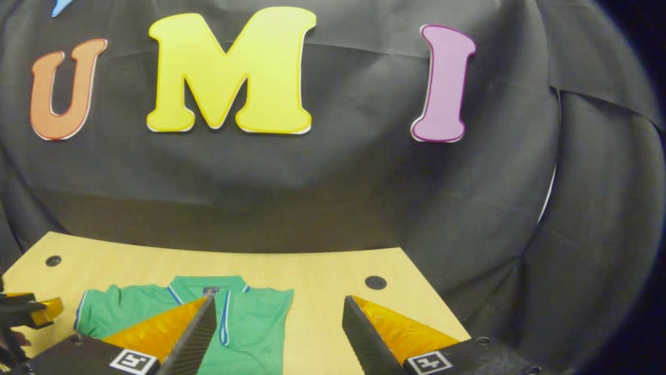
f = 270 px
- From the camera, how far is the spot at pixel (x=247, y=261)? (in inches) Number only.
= 23.2
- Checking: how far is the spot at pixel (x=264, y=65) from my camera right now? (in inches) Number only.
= 17.3
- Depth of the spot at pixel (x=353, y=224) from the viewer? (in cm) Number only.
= 64.7
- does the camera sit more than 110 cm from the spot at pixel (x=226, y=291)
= No.
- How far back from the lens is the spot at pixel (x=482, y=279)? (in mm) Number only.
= 646
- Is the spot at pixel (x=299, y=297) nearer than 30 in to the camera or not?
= Yes.
